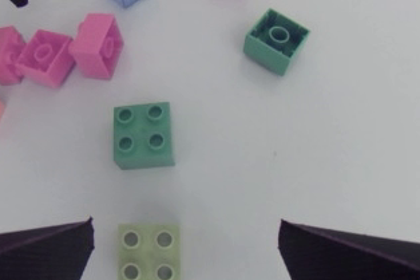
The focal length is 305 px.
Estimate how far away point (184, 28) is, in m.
0.20
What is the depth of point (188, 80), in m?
0.19
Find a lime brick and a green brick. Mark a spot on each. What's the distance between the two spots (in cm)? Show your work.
Lime brick: at (150, 254), depth: about 13.9 cm
Green brick: at (145, 135), depth: about 15.9 cm
Gap across the image: about 5.7 cm
Depth gap = 15.9 - 13.9 = 2.0 cm
Straight-line distance = sqrt(gap across the image^2 + depth gap^2) = sqrt(5.7^2 + 2.0^2) = 6.0 cm
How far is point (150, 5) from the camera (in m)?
0.21
